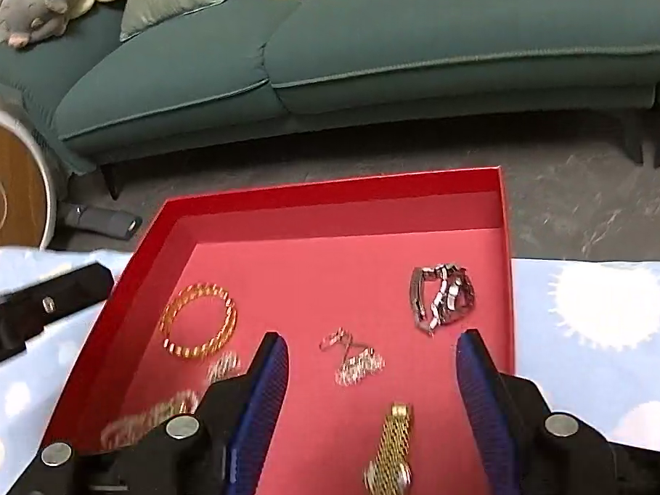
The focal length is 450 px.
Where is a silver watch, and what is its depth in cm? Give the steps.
Pixel: (441, 297)
Endpoints: (410, 304), (474, 288)
Size in pixels = √((474 - 410)² + (304 - 288)²) = 66 px
True size ≈ 3.6 cm
Depth = focal length · true size / size in pixels = 450 · 3.6 / 66 = 24.5 cm
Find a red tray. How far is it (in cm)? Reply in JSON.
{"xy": [340, 194], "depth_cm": 27.9}
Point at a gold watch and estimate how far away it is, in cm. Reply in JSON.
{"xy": [390, 461], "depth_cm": 18.1}
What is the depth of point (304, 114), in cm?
83.0
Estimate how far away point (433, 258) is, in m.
0.271
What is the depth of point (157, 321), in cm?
28.8
